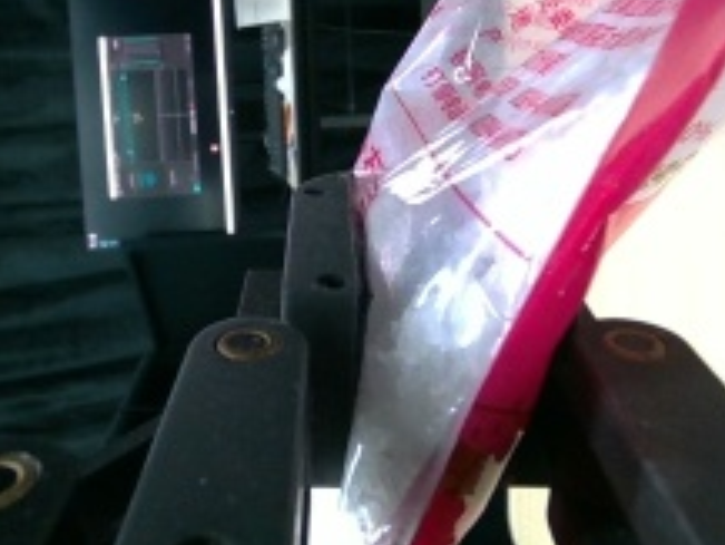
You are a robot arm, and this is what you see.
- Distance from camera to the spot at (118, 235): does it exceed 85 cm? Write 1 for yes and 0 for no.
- 1
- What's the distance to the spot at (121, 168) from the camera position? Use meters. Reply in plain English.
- The estimated depth of the spot at (121, 168) from the camera is 1.836 m.
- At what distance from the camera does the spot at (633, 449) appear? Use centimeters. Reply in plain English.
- The spot at (633, 449) sits 6.3 cm from the camera.
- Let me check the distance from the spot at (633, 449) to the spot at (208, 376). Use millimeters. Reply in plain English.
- The segment joining the spot at (633, 449) and the spot at (208, 376) has a length of 39 mm.
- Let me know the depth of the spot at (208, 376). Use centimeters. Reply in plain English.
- Relative to the camera, the spot at (208, 376) sits at a depth of 7.1 cm.
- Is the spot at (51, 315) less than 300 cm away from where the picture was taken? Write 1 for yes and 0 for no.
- 1
